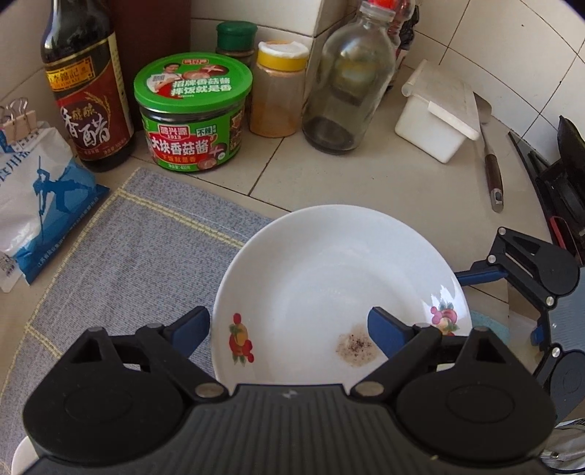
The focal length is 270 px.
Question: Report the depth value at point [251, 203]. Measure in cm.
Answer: 22.4 cm

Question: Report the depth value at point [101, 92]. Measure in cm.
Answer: 15.4 cm

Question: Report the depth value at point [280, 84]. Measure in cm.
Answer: 22.4 cm

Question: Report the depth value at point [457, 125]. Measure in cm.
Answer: 25.2 cm

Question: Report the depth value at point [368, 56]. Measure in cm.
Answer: 18.1 cm

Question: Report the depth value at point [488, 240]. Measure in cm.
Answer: 25.7 cm

